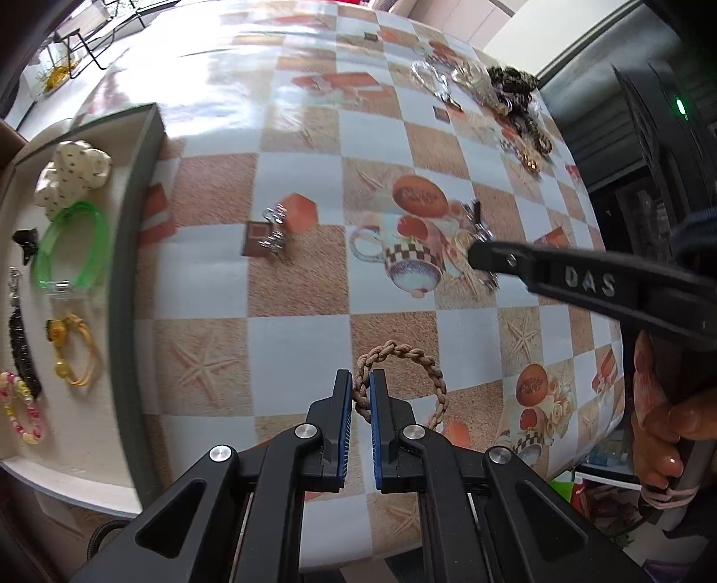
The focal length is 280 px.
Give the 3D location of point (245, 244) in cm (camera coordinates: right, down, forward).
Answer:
(-7.7, -4.1, 16.8)

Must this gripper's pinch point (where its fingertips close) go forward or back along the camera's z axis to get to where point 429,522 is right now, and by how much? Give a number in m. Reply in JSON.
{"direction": "back", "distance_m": 0.083}

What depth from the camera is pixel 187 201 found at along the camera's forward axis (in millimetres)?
159

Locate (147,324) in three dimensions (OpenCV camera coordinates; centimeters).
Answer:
(-13.9, 1.1, 14.0)

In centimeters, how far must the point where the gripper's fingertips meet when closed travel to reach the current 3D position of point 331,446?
5.7

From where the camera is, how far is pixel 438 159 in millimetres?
232

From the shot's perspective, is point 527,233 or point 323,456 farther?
point 527,233

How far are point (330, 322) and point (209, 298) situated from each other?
3.18 inches

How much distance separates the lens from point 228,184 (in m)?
0.17

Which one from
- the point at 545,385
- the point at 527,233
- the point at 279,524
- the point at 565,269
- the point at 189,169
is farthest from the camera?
the point at 527,233

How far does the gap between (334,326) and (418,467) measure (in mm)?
118

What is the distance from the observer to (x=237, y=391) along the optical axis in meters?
0.15

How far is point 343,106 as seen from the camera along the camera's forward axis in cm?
21.2

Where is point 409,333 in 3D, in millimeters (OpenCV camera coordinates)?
(34, 19, 192)

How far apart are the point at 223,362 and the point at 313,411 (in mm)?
90

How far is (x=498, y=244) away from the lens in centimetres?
13.7

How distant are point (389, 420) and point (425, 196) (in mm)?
192

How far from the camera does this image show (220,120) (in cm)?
17.4

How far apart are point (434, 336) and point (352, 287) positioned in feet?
0.23

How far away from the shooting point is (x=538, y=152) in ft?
1.01

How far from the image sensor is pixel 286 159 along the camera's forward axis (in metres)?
0.19

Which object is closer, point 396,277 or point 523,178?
point 396,277

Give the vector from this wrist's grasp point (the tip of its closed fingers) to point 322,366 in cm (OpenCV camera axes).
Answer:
(-2.4, 0.3, 4.0)

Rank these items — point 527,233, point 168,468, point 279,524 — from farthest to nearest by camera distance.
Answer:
point 527,233, point 168,468, point 279,524

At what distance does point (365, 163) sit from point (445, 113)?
5.89 inches

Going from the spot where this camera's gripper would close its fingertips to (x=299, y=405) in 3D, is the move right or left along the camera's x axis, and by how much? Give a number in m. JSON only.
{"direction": "left", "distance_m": 0.039}

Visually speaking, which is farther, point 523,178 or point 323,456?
point 523,178
